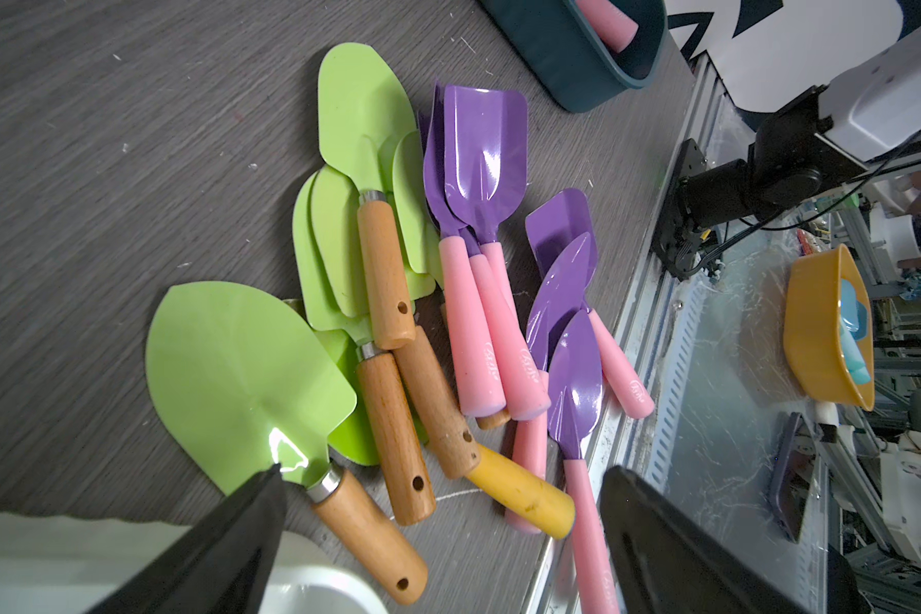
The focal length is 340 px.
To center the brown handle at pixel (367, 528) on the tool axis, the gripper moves 3.3 cm left and 8.1 cm down.
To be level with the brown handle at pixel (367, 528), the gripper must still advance 3.9 cm.
